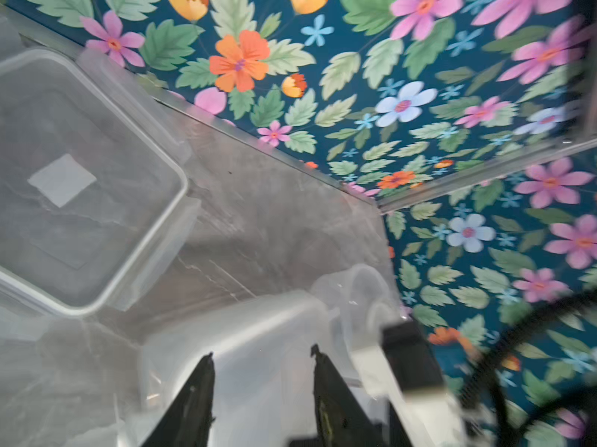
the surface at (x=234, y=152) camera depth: 36cm
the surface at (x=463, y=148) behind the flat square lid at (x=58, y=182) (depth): 39cm
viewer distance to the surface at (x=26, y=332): 15cm
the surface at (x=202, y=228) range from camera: 28cm
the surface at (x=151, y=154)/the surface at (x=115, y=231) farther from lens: the surface at (x=151, y=154)
